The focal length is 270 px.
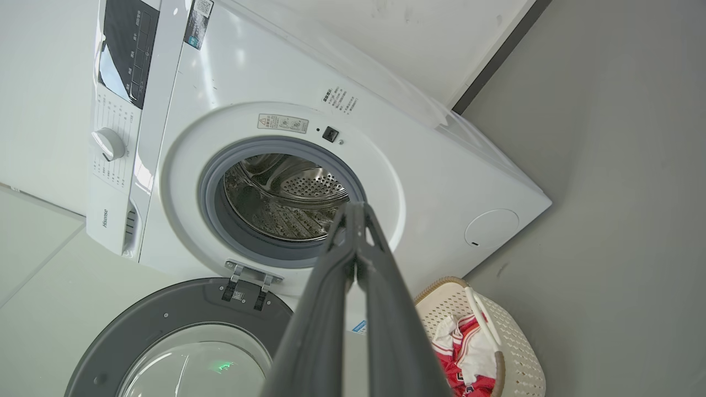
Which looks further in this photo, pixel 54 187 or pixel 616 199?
pixel 54 187

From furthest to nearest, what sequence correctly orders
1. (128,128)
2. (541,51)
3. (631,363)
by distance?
(541,51) → (128,128) → (631,363)

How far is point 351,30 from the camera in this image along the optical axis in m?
0.876

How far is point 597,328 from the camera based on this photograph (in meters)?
0.412

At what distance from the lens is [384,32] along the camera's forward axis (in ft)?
2.873

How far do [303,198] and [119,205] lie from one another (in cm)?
54.0

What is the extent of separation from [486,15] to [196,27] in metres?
0.864

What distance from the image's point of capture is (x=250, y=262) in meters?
0.648

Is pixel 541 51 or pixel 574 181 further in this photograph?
pixel 541 51

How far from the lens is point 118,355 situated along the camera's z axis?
0.491m

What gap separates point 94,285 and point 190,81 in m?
1.278

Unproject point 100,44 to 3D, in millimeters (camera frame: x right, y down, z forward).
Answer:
(-355, -214, 371)

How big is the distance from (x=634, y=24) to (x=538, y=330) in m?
0.670

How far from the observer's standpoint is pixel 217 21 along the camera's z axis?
13.71 inches

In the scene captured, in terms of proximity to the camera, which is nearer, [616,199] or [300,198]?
[616,199]

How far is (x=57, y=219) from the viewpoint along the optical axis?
4.230 ft

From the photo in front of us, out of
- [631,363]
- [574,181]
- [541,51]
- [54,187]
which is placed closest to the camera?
[631,363]

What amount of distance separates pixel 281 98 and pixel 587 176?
1.937 feet

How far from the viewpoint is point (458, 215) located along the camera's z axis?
1.778 ft

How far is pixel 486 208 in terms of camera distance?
53.5 centimetres

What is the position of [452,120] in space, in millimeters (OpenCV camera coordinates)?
(249, -183, 665)

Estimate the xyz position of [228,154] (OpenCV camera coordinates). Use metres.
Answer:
(-0.213, -0.071, 0.474)

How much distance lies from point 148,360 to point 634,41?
1167 mm
